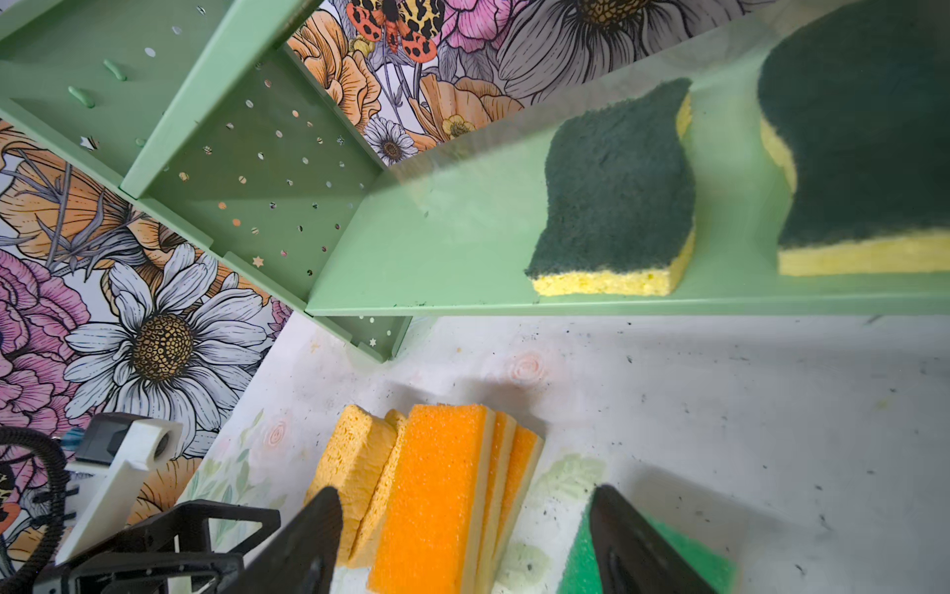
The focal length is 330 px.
the wavy dark-green-topped yellow sponge seen at (615,242) grasp width (meters) ... 0.066
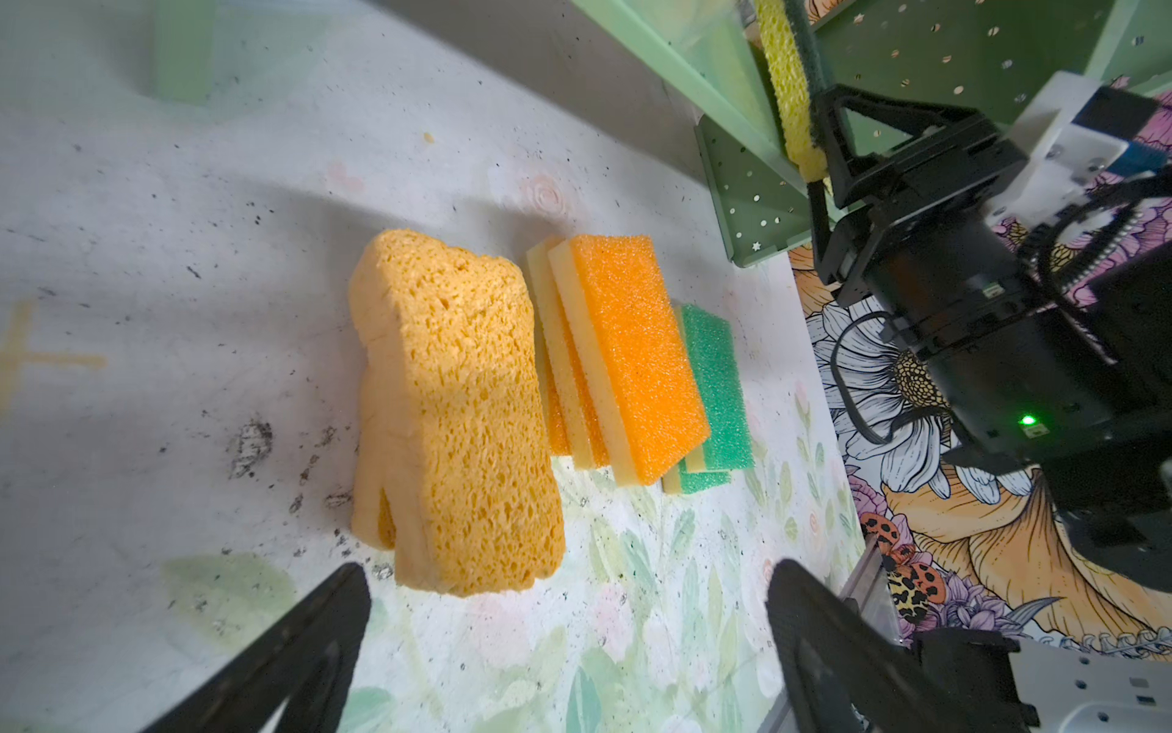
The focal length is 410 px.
the yellow sponge seen at (441,309) grasp width (meters) ... 0.056
